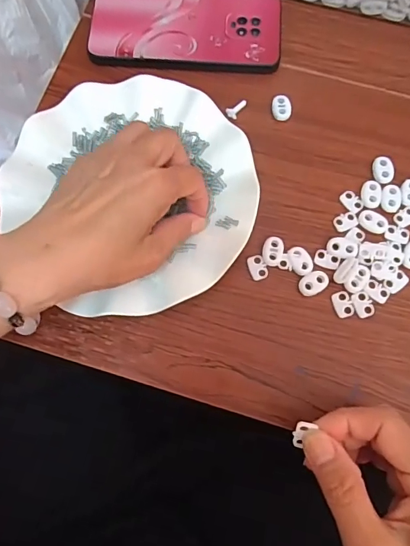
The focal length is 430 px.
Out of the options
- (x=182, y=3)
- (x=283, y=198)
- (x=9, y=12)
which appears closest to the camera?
(x=283, y=198)

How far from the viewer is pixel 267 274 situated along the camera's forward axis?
12.70 inches

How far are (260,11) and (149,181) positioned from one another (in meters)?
0.230

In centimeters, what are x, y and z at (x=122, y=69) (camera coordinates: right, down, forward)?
(-7.2, -17.7, 37.1)

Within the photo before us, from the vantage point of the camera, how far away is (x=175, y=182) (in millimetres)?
262

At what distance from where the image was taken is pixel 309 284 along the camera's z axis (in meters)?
0.318

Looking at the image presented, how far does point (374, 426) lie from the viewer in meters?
0.234

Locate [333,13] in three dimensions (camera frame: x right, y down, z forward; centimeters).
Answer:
(11.8, -23.8, 38.8)

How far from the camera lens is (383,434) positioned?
0.752 ft

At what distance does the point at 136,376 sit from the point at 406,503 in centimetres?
17.9

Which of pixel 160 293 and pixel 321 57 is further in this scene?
pixel 321 57

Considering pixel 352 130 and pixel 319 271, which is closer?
pixel 319 271

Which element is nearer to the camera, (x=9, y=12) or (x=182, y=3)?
(x=182, y=3)

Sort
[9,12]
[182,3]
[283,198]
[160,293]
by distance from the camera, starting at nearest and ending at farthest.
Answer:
[160,293], [283,198], [182,3], [9,12]

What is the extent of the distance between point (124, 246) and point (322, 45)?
272 millimetres

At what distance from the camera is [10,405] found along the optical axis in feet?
1.398

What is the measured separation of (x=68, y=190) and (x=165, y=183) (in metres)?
0.058

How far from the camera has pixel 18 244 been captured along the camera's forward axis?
23.9 cm

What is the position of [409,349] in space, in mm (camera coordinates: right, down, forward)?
(146, 55, 308)

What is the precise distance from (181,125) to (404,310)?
22.0 centimetres

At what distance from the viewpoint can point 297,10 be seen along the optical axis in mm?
388

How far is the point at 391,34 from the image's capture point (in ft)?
1.248

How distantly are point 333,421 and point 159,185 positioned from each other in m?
0.167
